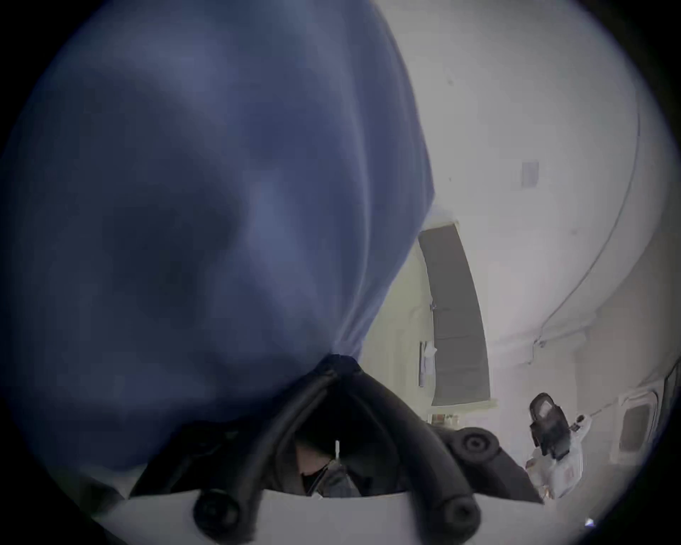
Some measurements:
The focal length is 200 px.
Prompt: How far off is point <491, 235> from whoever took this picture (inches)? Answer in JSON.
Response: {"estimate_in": 52.1}

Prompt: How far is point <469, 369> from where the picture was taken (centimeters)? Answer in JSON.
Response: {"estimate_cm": 74.5}

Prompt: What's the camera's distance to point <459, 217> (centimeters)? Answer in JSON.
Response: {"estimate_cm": 126.5}

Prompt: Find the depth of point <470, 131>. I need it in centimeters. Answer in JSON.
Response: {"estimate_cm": 76.9}

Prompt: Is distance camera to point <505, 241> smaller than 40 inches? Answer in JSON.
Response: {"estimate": false}

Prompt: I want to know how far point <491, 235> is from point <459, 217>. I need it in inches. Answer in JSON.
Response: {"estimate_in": 15.2}

